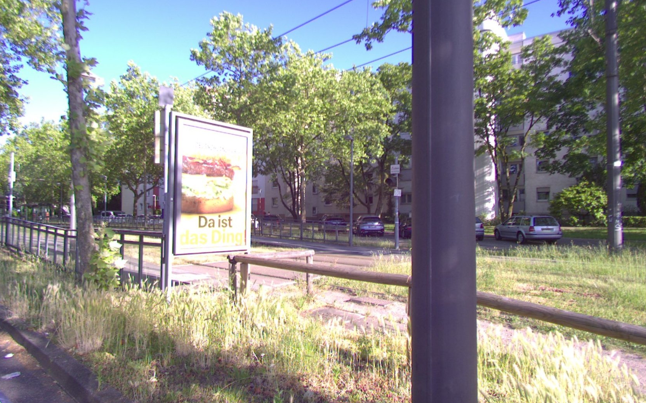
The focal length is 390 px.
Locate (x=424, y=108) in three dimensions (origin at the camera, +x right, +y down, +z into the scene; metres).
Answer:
(0.55, -0.49, 2.14)

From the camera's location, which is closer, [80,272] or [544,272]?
[80,272]

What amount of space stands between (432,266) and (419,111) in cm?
887

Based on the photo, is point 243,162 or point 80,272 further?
point 80,272

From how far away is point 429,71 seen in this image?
201 cm

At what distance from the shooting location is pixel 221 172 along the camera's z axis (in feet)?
19.0

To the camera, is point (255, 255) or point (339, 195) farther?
point (339, 195)

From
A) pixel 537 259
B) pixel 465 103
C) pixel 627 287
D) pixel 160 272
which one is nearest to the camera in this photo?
pixel 465 103

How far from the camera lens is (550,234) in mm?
19536

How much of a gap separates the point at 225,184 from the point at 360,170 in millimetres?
41681

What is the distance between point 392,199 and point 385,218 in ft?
10.5

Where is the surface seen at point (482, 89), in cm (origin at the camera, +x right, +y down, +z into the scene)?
(81, -56, 203)

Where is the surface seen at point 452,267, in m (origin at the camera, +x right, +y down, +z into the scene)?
(3.25, 1.64, 9.96)

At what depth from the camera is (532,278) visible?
840 centimetres

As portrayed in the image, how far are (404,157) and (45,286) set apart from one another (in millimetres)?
36663

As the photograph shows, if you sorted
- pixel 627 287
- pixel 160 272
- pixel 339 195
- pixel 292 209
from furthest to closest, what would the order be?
pixel 292 209 → pixel 339 195 → pixel 160 272 → pixel 627 287

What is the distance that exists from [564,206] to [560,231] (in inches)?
660

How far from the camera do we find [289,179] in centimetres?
4476

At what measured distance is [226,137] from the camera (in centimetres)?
593

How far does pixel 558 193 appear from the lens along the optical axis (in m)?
35.5

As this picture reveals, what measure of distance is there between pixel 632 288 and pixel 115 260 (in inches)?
316

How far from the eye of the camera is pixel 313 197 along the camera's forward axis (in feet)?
175

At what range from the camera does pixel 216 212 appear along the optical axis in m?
5.72
